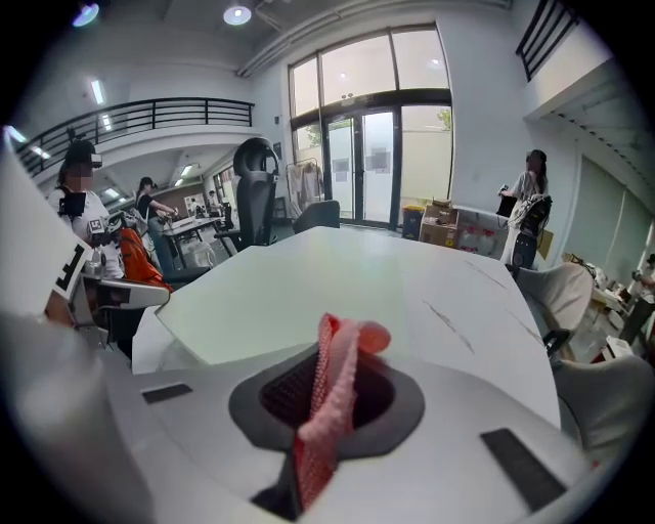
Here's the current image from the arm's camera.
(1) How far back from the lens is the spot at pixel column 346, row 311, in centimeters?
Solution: I'd say 23.0 cm.
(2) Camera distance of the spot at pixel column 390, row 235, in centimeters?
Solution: I'd say 285.3 cm.
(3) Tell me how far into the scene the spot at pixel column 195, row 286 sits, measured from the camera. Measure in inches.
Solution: Depth: 12.1 in.
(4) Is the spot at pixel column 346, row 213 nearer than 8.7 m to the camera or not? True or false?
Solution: true
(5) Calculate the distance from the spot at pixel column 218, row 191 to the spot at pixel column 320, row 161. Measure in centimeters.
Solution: About 398.0 cm apart.
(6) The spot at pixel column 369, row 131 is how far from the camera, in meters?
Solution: The camera is 2.408 m from the spot at pixel column 369, row 131.
